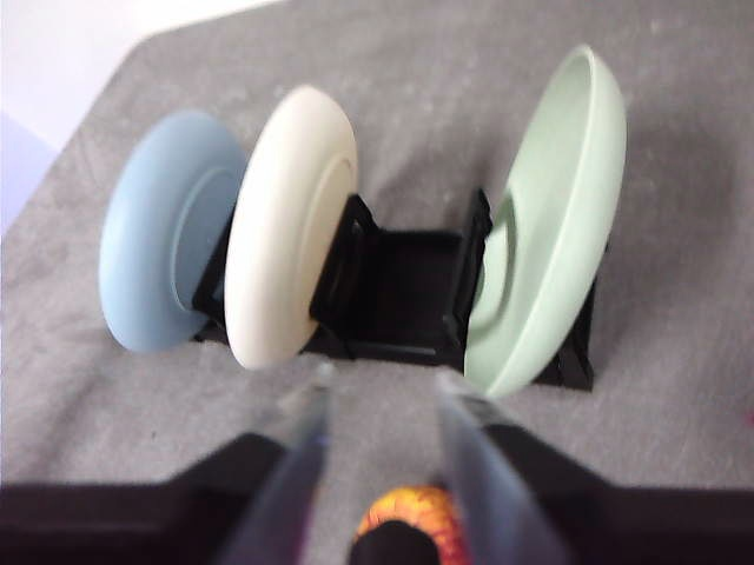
[request] Would the pale green plate @ (522, 336) appear on the left or right if this photo were shown unmirrored?
[A] left [B] right
[reply] B
[request] Between the pale green plate @ (522, 336) and the image centre, which has the larger pixel x-coordinate, the object or the centre?
[A] the centre [B] the object
[reply] B
